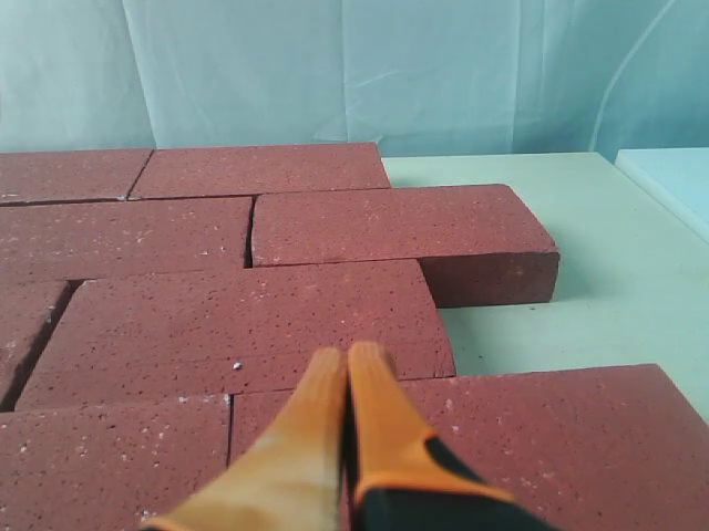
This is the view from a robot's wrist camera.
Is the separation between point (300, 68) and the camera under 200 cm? Yep.
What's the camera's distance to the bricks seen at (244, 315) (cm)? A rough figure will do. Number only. 35
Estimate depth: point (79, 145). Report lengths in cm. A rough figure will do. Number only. 70
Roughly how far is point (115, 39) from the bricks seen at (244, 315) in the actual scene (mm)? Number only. 453
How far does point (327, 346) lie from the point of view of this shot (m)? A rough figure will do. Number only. 0.33
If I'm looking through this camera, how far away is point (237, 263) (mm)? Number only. 400
